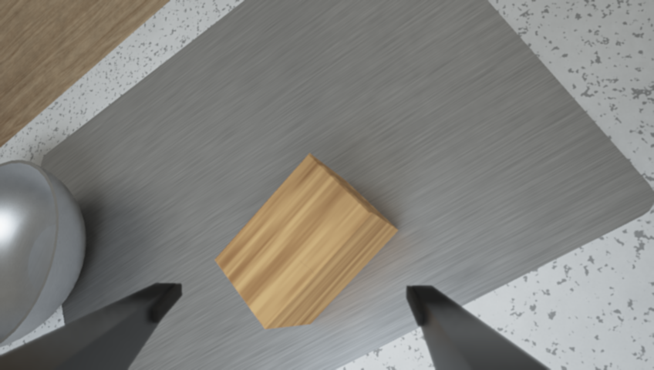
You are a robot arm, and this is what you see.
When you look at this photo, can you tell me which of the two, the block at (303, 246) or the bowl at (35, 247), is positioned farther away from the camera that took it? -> The bowl.
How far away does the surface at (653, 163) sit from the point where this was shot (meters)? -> 0.231 m.
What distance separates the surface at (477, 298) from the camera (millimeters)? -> 247 mm.
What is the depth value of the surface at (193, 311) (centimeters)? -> 32.2 cm.
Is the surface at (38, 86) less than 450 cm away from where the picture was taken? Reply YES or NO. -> YES.
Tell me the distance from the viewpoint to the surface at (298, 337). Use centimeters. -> 28.4 cm.
